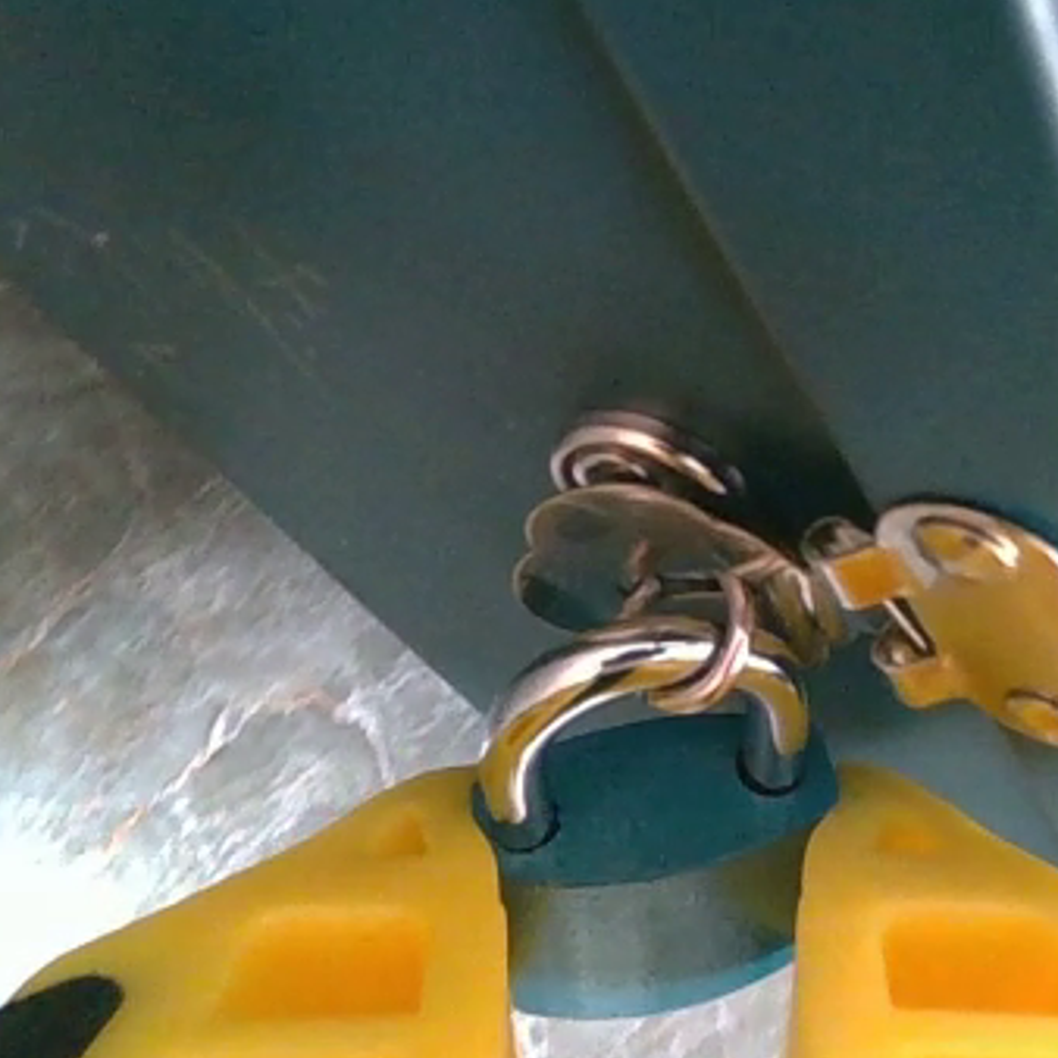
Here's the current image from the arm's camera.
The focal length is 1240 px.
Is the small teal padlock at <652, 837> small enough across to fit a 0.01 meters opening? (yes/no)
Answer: no
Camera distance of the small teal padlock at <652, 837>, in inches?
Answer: 3.0 inches
